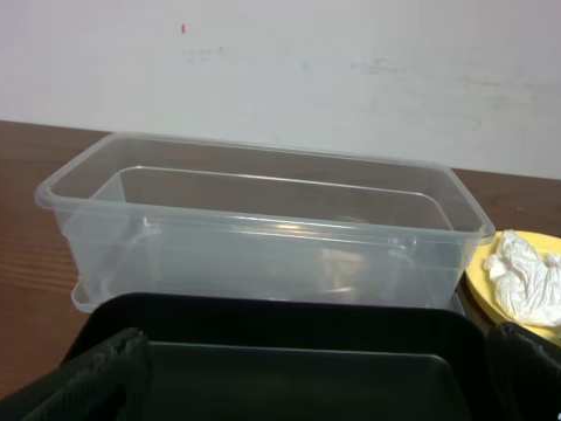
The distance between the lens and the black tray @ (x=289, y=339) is 288mm.
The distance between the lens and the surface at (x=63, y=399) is 72mm.
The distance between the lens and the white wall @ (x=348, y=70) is 539mm.
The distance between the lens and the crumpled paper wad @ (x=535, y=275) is 320mm.
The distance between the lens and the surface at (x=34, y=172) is 512mm.
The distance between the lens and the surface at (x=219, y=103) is 587mm.
